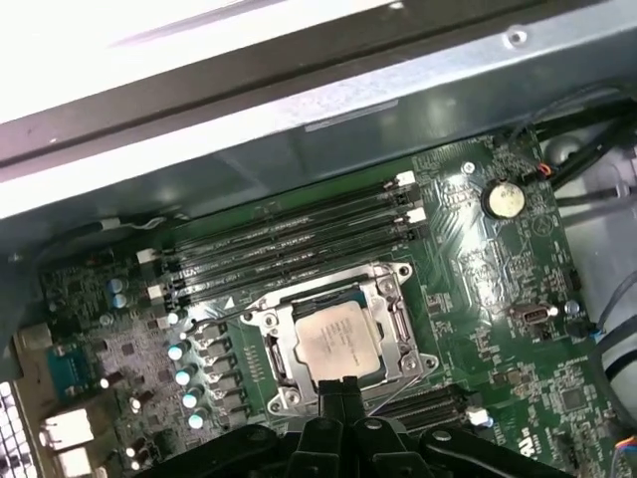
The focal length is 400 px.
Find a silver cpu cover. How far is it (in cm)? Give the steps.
Position in the image: (334, 326)
Opposite edges: (268, 358), (409, 320)
Size in the image = √((409 − 268)² + (358 − 320)²) = 146 px
Physical size ≈ 8.2 cm
Depth = focal length × physical size / size in the image = 400 × 8.2 / 146 = 22.5 cm
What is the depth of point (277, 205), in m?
0.228
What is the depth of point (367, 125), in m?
0.142
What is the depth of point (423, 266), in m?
0.228
